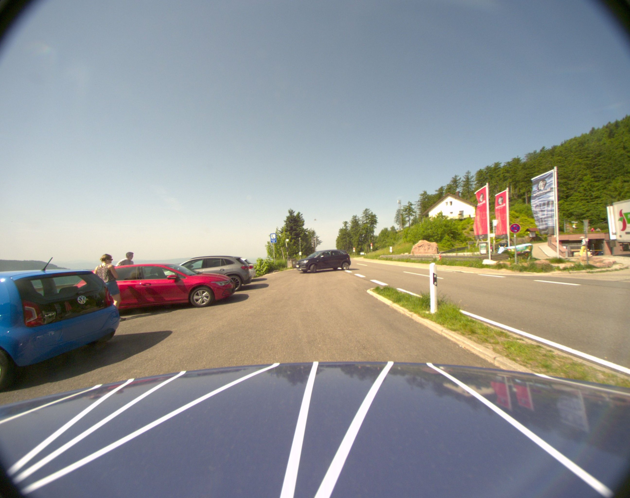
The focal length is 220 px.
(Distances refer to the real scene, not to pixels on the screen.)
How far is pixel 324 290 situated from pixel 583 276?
43.8 ft

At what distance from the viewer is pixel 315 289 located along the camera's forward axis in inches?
379

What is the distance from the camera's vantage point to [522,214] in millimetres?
51525

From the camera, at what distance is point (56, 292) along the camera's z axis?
3.28 meters

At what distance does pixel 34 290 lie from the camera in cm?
310

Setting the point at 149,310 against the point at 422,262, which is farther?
the point at 422,262

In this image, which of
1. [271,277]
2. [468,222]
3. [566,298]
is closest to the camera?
[566,298]

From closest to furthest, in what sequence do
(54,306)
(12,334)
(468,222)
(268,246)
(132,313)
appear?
(12,334) < (54,306) < (132,313) < (268,246) < (468,222)

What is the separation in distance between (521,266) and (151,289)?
18.2 m

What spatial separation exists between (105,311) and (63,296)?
2.59 feet

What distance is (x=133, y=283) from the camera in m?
6.26

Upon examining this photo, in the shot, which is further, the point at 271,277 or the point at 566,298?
the point at 271,277

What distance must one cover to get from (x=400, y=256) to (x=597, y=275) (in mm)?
21864

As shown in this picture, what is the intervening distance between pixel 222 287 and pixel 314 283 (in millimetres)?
5344

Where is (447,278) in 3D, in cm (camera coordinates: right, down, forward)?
(715, 149, 1204)

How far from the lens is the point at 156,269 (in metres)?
6.68

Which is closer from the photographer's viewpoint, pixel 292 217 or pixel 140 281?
pixel 140 281

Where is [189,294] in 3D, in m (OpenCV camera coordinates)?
(-3.73, 1.25, 6.50)

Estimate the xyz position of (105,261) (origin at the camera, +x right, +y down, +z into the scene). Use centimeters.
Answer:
(-541, 25, 569)

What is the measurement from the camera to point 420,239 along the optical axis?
4151 centimetres

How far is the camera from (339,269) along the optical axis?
16139mm

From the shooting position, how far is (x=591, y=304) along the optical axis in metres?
6.01

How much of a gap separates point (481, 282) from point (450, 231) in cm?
3554
